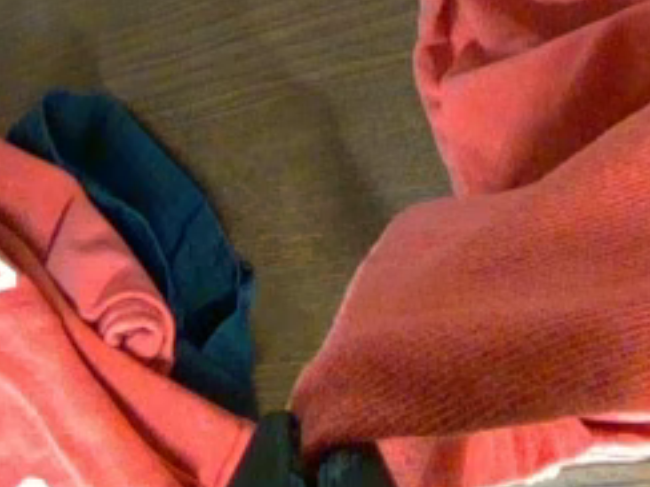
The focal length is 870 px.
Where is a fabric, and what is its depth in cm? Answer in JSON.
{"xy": [81, 131], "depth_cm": 35.2}
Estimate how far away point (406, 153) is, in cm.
31.4
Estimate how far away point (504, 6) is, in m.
0.25
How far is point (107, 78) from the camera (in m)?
0.39
